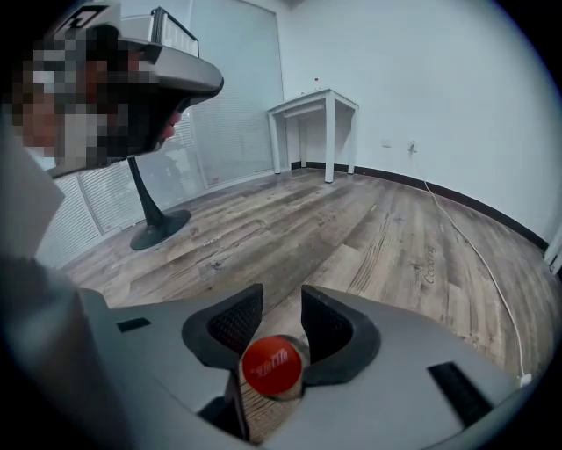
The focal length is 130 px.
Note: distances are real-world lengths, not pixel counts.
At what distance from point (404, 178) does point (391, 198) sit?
0.57 meters

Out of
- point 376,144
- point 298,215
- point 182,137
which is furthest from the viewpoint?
point 376,144

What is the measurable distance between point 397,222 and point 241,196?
0.98 meters

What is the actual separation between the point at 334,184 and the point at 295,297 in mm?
1003

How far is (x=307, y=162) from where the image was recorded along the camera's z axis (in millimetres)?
1819

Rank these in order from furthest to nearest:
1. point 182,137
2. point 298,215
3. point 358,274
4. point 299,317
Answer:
point 182,137 → point 298,215 → point 358,274 → point 299,317

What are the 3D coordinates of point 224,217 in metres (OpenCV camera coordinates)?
(-0.324, -0.019, 0.681)

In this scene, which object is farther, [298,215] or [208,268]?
[298,215]

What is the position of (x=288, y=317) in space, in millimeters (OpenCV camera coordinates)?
(9, 211, 253)

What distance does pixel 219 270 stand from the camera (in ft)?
1.23

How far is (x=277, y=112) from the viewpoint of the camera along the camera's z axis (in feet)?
3.83

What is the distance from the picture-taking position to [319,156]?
65.26 inches

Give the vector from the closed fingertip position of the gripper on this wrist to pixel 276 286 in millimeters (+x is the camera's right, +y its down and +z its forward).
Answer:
(-14, 117, 219)

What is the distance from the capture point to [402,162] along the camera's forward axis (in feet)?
3.18

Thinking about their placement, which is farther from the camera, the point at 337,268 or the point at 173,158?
the point at 173,158

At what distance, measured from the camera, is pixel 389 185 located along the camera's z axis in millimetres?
1009

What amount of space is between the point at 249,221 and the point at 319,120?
159.3cm

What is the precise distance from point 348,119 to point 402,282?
1590mm

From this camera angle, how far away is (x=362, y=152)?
123.4cm

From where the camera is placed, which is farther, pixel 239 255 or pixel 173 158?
pixel 173 158

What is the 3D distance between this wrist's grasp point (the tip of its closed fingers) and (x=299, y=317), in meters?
0.22

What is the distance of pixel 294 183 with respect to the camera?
114.9 cm

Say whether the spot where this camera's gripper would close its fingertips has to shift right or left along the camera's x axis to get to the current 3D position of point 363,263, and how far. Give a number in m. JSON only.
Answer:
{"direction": "right", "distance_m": 0.251}

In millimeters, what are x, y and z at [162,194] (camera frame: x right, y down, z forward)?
(-1022, -222, 877)

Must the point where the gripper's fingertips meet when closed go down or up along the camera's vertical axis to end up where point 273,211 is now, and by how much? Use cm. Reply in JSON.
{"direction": "up", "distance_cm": 10.4}

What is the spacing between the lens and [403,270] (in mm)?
312

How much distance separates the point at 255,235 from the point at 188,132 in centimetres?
111.8
